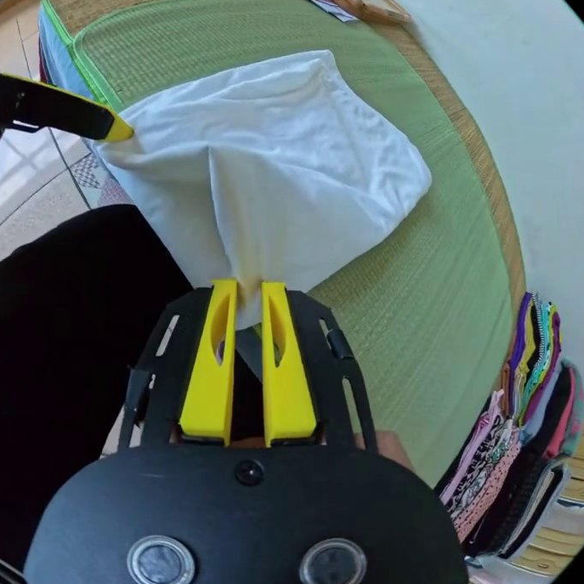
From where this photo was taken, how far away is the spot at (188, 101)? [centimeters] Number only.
24.0
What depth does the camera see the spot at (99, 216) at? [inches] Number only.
8.9
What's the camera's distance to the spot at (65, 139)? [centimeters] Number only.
58.6
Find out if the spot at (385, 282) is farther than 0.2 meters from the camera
yes
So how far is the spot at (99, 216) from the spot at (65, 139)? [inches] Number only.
38.2
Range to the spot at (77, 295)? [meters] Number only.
0.189
